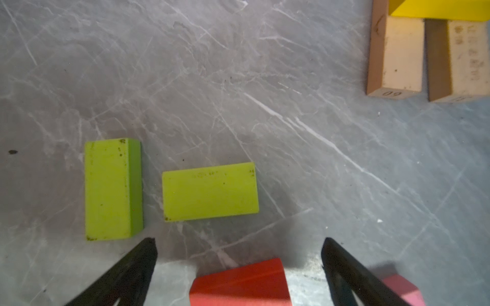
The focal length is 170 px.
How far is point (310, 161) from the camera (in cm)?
12.2
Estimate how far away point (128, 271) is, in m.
0.072
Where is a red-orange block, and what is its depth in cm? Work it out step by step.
Position in the image: (240, 283)
Edges: (193, 282), (286, 282)
Size in the image = 286 − 193 = 93 px
True size ≈ 6.0 cm
Distance from the camera = focal length × true size / size in the image = 170 × 6.0 / 93 = 11.0 cm
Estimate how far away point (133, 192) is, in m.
0.115
